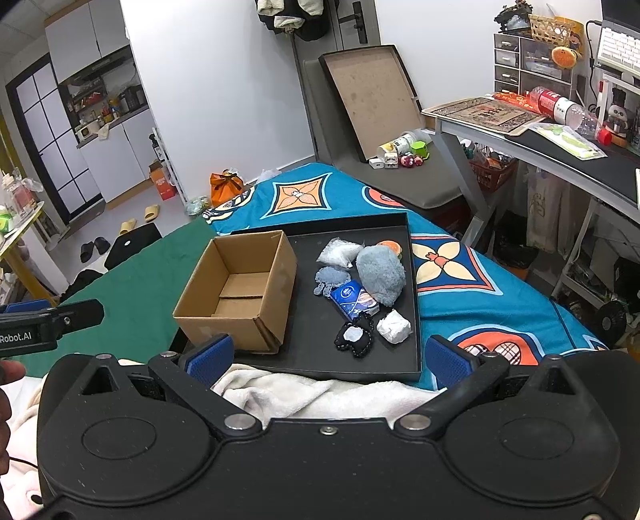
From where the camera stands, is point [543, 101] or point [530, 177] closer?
point [543, 101]
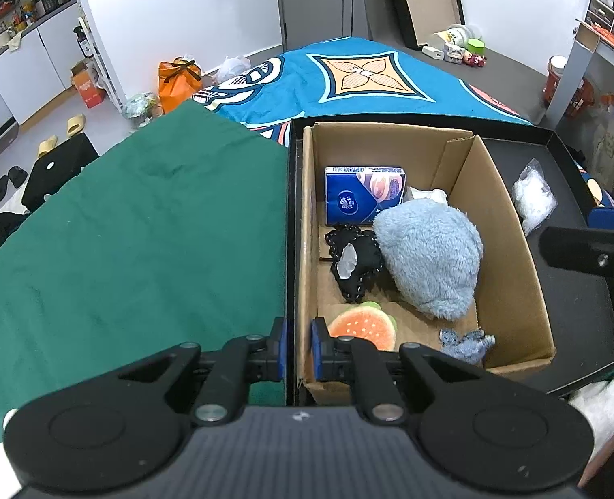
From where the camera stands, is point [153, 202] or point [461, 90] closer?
point [153, 202]
